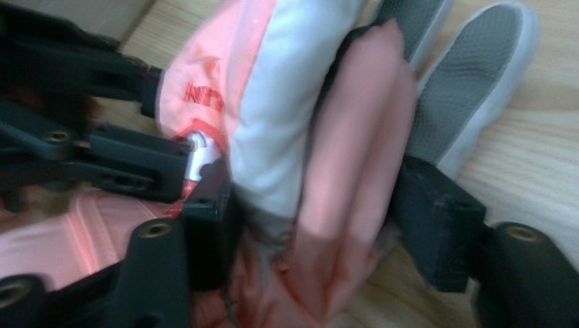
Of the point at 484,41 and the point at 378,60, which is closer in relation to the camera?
the point at 378,60

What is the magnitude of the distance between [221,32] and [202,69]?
0.043ft

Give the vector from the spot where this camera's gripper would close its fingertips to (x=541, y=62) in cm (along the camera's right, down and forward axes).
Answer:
(9.1, -4.7, 0.4)

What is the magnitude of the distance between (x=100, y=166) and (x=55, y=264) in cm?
2.7

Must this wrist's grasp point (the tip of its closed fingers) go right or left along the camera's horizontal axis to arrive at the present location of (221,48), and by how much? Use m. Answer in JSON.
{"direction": "left", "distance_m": 0.030}

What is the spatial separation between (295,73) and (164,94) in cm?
6.9

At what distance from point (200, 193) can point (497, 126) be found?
11.3 centimetres

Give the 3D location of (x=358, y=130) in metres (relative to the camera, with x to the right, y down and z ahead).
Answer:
(0.017, -0.008, 0.071)

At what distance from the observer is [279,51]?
63mm

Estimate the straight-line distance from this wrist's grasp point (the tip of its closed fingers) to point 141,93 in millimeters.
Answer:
88

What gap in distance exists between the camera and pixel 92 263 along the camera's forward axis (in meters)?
0.075

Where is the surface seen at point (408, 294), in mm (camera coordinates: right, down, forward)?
(43, 47, 106)

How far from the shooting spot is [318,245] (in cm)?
7.7

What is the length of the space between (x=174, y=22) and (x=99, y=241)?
0.186 m

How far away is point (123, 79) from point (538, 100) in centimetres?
16.9

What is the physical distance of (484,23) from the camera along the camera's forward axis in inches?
3.75

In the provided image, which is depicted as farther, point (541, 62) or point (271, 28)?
point (541, 62)

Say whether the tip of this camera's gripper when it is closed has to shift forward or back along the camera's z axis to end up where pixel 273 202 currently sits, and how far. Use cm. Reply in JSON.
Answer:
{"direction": "back", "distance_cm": 3.5}

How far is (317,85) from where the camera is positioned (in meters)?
0.068

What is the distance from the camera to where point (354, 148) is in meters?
0.072

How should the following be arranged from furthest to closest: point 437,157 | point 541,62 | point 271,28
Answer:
point 541,62 → point 437,157 → point 271,28

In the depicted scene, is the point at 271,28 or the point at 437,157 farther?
the point at 437,157

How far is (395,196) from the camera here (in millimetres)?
87

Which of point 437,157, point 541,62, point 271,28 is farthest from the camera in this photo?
point 541,62

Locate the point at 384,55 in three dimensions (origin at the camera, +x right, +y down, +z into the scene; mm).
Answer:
(23, -26, 71)

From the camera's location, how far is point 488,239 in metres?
0.065

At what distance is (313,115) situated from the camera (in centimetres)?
7.4
